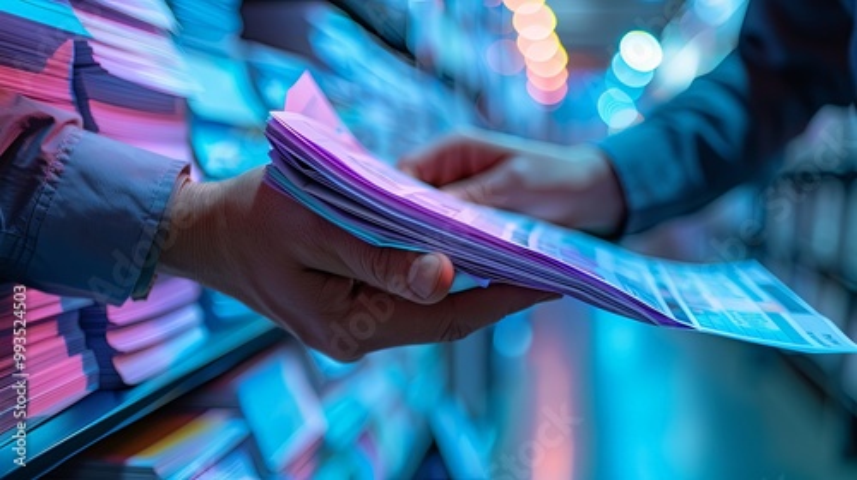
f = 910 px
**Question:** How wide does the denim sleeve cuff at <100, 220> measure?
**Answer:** 100 mm.

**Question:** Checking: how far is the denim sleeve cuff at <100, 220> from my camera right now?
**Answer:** 572 mm.

